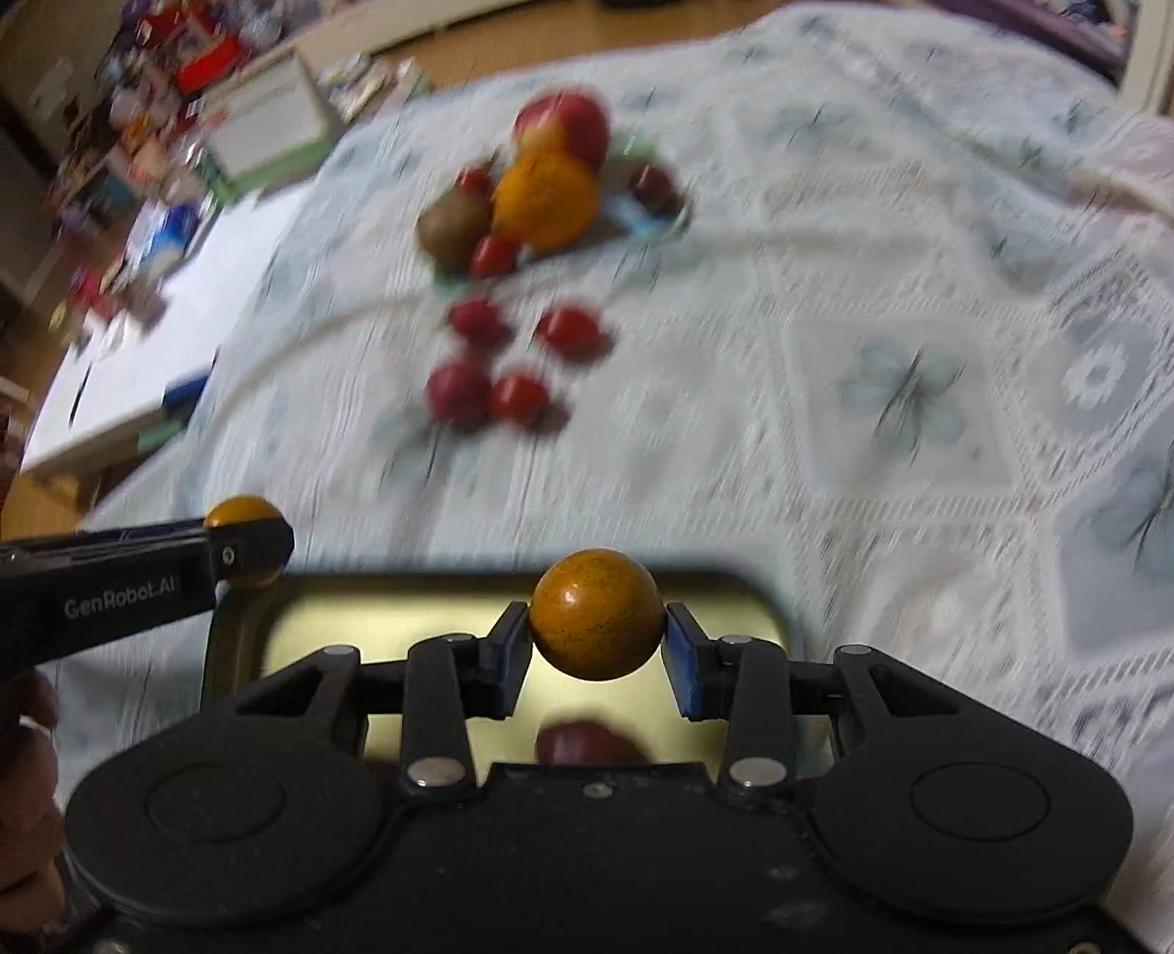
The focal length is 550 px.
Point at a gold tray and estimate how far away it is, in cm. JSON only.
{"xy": [279, 624], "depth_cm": 28.2}
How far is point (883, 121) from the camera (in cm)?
32.6
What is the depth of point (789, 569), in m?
0.229
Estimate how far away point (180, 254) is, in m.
0.780
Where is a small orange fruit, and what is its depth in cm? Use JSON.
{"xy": [596, 607], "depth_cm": 12.4}
